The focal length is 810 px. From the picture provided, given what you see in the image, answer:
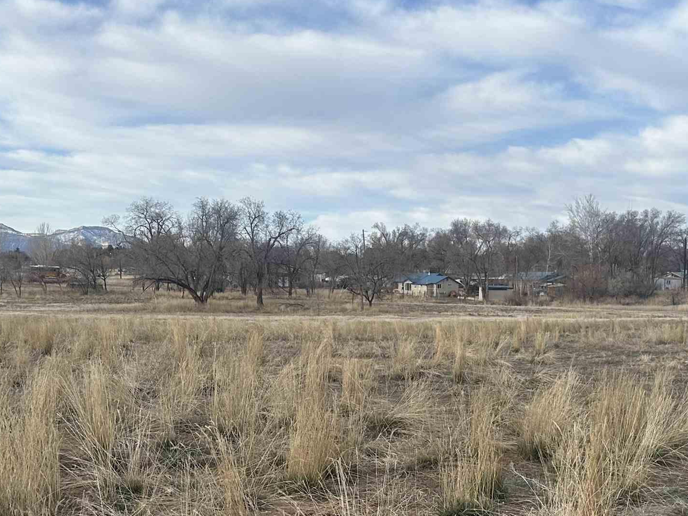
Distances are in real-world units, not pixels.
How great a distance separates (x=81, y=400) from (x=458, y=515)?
12.0ft

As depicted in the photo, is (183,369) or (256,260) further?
(256,260)

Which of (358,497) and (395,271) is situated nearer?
(358,497)

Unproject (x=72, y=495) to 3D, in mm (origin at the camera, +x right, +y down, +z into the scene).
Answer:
(-1605, 1433, 4966)

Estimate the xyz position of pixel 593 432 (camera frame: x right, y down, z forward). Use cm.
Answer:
(153, 107, 474)

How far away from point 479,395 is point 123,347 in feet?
24.1

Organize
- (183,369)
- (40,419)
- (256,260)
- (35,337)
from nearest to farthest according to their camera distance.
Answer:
(40,419), (183,369), (35,337), (256,260)

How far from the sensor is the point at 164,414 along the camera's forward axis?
679cm

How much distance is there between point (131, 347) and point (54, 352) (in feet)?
3.82

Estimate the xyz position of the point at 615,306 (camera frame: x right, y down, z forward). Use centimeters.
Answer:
(1895, 336, 5464)

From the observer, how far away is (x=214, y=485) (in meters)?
4.76

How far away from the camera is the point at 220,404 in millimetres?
7261

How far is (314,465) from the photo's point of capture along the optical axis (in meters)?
5.27

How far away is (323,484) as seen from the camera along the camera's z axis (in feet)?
16.9

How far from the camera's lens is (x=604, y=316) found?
35.2 meters

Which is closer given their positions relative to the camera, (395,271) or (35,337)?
(35,337)

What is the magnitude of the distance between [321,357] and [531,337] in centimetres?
842

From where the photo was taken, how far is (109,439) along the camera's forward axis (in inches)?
229

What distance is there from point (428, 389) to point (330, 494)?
174 inches

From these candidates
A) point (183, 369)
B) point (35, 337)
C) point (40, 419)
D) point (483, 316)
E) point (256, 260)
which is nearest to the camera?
point (40, 419)

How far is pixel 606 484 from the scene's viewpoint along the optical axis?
3.98 meters

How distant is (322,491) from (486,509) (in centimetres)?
112

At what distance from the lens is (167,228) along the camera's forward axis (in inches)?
2655
